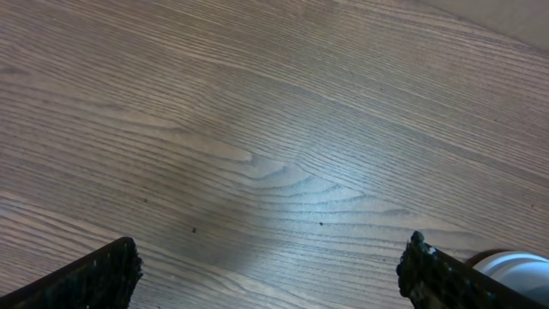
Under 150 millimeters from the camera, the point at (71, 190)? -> No.
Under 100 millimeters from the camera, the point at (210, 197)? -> No.
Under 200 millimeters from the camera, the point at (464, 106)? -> No.
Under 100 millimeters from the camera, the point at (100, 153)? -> No.
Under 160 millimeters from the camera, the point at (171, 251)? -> No.
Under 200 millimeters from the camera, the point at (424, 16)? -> No.
